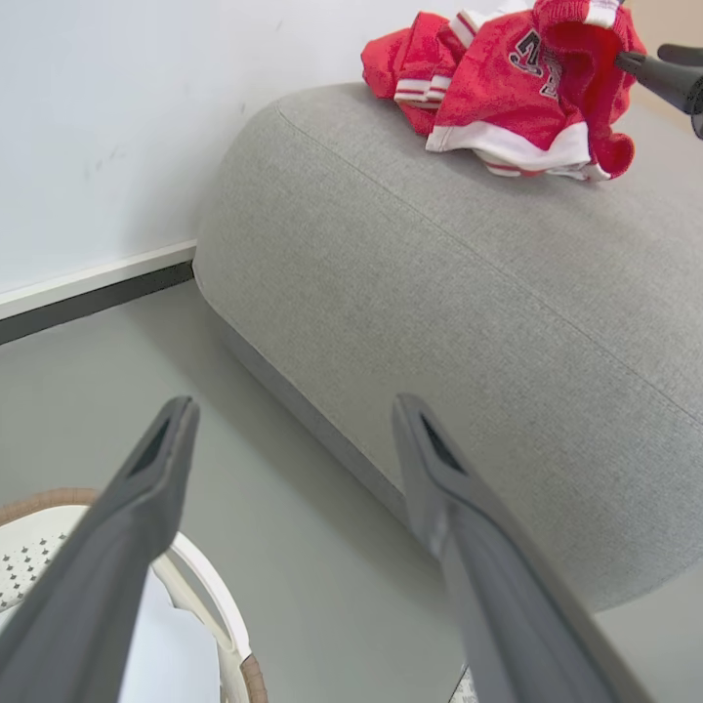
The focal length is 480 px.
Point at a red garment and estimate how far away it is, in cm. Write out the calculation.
Position in the image: (527, 103)
Endpoints: (373, 89), (627, 89)
Size in the image = 627 - 373 = 254 px
Physical size ≈ 20.2 cm
Depth = focal length * physical size / size in the image = 480 * 20.2 / 254 = 38.2 cm
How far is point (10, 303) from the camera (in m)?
0.532
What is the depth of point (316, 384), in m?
0.486
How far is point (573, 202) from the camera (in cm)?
40.3
